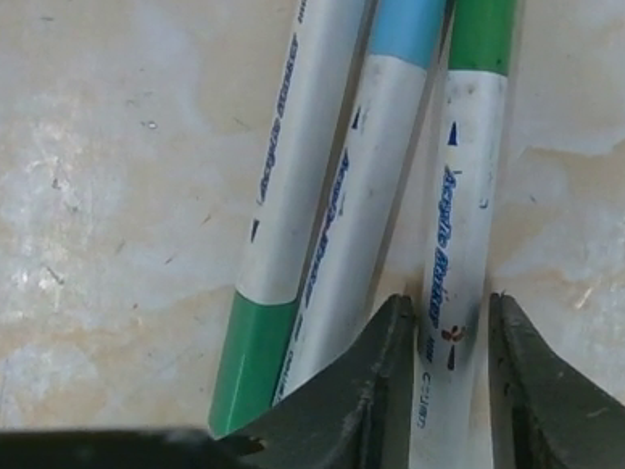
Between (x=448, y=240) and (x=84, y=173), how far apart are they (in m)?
0.077

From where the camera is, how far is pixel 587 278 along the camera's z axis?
0.147 metres

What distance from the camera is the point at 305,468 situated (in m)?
0.063

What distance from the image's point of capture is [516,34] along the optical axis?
0.141 m

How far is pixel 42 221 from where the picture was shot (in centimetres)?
15.8

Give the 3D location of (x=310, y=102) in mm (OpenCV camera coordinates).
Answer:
(0, -26, 138)

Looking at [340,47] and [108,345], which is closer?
[340,47]

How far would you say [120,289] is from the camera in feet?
0.518

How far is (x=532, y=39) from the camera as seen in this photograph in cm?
14.1

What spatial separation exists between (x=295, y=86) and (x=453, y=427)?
0.078 meters

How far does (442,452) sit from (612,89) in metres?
0.087

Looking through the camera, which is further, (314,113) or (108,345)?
(108,345)

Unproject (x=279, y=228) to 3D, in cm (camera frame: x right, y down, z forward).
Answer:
(-0.6, -0.1, 14.2)

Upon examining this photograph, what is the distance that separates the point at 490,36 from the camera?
0.131 meters

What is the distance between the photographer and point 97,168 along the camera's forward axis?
6.09 inches

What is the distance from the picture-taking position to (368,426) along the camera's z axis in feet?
0.308

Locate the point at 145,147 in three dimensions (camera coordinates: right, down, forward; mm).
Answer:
(-33, -18, 153)

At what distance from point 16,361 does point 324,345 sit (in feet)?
0.220

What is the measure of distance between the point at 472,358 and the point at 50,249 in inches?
3.60
